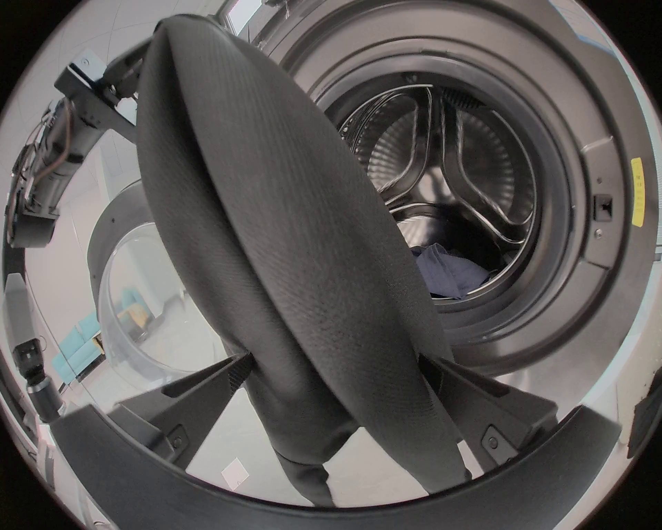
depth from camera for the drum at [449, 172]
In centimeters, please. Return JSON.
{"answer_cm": 31.3}
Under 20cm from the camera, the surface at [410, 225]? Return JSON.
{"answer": false}
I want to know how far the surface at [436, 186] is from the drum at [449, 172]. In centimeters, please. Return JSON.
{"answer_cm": 4.3}
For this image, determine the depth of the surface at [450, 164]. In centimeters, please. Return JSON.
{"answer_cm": 30.4}
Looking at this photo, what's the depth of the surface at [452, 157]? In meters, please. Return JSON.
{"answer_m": 0.296}
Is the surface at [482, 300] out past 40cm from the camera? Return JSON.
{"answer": false}
